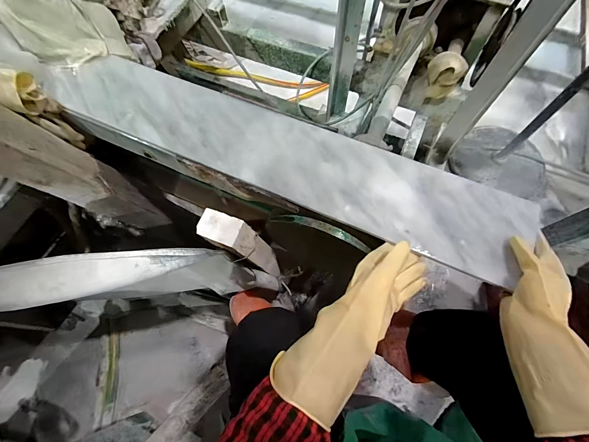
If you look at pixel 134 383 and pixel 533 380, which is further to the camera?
pixel 134 383

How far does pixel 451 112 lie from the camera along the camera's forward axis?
36.84 inches

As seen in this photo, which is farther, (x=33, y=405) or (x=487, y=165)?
(x=487, y=165)

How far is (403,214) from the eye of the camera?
447 mm

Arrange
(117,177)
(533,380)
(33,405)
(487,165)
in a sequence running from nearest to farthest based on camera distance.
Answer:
(533,380)
(117,177)
(33,405)
(487,165)

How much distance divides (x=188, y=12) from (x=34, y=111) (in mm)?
614

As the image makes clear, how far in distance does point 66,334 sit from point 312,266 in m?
1.009

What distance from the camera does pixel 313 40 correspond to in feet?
5.850

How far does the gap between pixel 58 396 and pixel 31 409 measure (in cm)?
7.9

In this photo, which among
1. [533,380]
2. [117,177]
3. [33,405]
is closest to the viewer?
[533,380]

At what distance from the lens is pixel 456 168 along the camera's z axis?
134.7 cm

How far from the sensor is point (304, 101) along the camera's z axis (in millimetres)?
1522

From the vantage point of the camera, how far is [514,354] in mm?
359

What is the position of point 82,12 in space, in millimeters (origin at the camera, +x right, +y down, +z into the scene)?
(-417, -410, 570)

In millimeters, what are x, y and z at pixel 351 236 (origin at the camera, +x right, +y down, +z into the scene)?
(91, 25, 466)

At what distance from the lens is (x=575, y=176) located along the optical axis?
1.365 m

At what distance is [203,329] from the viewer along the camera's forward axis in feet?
3.629

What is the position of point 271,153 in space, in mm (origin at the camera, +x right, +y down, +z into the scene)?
(-40, -117, 502)

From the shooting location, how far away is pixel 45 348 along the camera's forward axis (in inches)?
42.40

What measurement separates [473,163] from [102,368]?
1.721 m

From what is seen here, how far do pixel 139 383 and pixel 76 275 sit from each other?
2.257ft

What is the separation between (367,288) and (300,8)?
6.333ft

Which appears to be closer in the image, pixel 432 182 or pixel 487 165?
pixel 432 182
